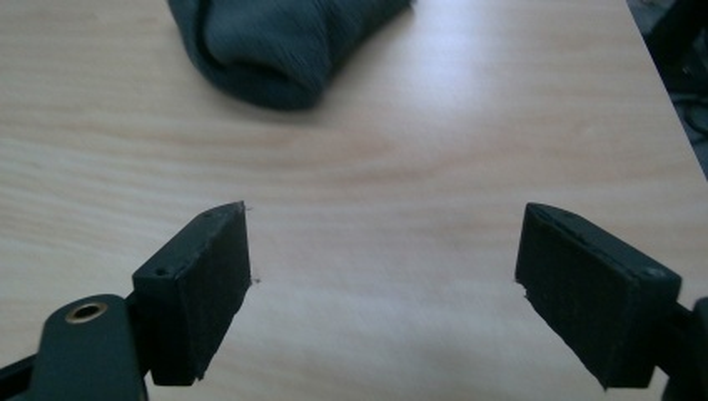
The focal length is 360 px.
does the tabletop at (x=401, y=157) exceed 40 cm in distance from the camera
no
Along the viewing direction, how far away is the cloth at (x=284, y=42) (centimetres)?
18.6
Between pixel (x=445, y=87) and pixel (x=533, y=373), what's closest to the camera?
pixel (x=533, y=373)
